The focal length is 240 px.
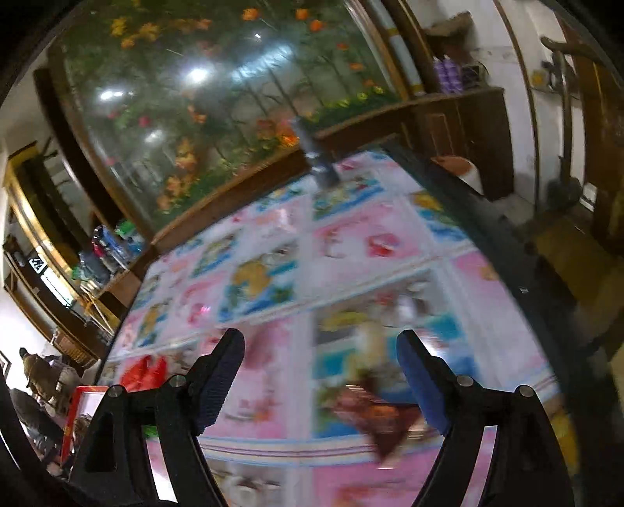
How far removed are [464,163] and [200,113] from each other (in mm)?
1293

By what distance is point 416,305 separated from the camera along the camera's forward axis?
0.189 metres

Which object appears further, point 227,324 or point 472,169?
point 472,169

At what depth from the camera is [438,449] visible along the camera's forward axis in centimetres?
10.3

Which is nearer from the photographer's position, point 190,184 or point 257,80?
point 257,80

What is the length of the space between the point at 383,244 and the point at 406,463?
0.712 feet

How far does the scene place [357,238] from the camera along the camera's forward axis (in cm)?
29.3

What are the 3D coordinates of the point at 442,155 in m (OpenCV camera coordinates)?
(0.688, -0.629, 1.093)

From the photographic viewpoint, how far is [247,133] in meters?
1.119

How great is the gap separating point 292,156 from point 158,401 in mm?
1252

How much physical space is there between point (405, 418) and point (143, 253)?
1.729 meters

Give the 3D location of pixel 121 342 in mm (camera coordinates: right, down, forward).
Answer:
(-489, 184, 424)

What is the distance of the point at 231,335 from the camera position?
9.9cm

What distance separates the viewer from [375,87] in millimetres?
992

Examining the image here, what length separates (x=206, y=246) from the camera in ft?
1.771

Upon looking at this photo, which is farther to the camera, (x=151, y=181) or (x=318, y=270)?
(x=151, y=181)

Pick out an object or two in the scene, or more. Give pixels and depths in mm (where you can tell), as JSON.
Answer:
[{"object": "patterned table", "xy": [351, 257], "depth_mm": 273}, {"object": "brown packet", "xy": [384, 419]}]

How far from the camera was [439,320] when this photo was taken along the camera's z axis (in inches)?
6.64
